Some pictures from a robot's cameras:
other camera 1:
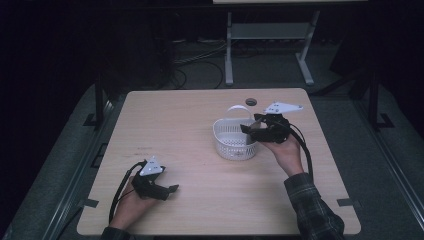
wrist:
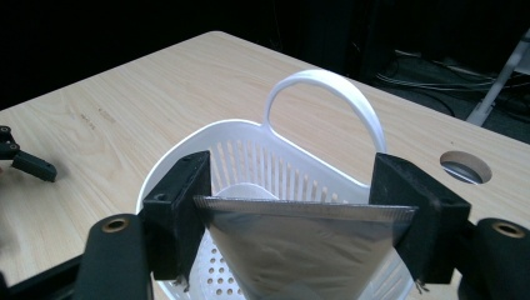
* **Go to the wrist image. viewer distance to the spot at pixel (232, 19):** 1.183 m
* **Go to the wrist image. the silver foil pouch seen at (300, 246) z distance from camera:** 0.076 m
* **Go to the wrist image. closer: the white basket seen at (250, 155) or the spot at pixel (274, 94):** The spot at pixel (274, 94)
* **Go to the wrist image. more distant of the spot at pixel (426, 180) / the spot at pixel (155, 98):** The spot at pixel (155, 98)
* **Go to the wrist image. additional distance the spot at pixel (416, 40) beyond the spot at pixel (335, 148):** 1.444 m
